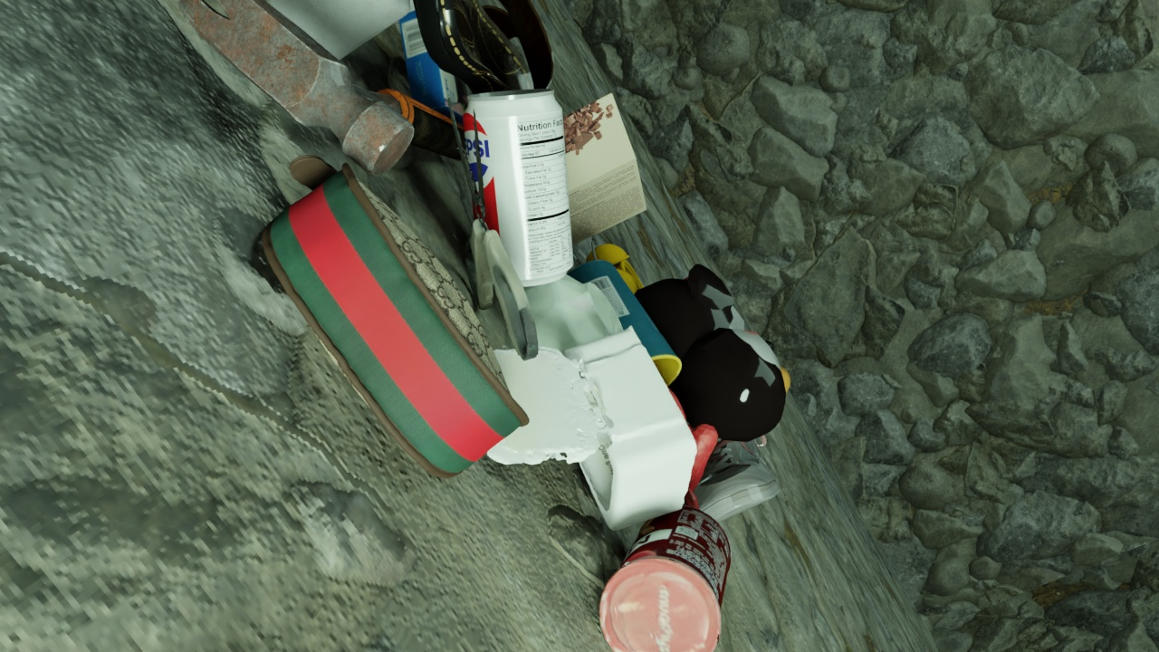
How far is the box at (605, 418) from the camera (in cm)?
52.7
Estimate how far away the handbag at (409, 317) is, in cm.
41.7
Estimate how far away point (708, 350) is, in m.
0.718
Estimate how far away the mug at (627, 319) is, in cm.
75.0
